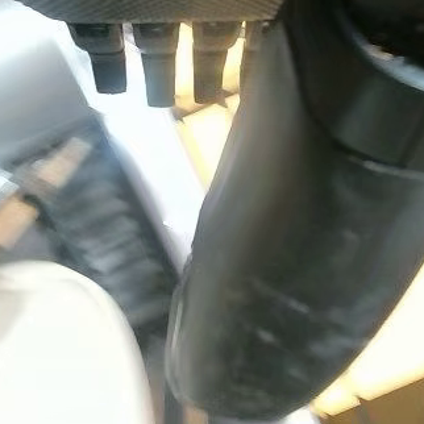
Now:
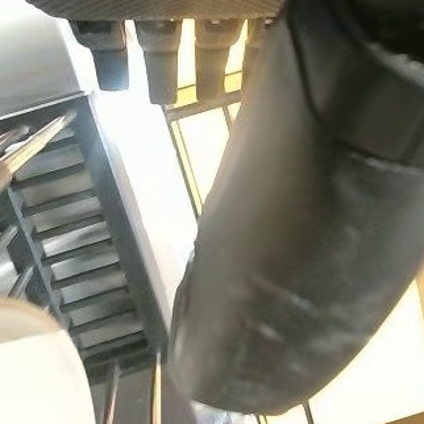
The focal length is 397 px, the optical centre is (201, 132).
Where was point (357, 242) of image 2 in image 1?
on the gripper
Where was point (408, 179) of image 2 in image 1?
on the gripper
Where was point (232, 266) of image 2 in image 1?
on the gripper
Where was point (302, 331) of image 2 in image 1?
on the gripper
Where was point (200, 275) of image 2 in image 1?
on the gripper
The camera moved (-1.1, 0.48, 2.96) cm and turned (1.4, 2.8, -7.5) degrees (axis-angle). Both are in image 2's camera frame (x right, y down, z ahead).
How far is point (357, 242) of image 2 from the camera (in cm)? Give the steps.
Match in image 1: it moves with the camera, so can't triangulate
Depth by eye ≈ 5.9 cm
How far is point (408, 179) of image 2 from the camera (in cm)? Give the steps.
Match in image 1: it moves with the camera, so can't triangulate
Depth by eye ≈ 5.4 cm
